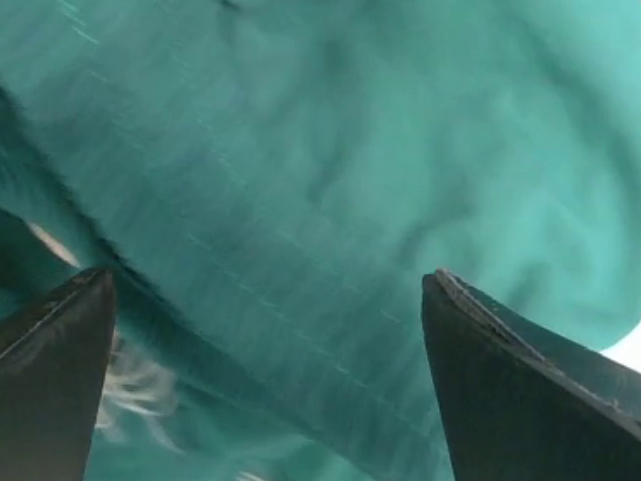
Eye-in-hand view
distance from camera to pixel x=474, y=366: 0.118 meters
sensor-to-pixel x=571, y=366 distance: 0.096 meters
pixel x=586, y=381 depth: 0.090 meters
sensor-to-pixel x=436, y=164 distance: 0.196 meters
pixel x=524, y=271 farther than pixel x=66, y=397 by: 0.086 meters
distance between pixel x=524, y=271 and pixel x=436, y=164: 0.041 meters
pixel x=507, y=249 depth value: 0.200 meters
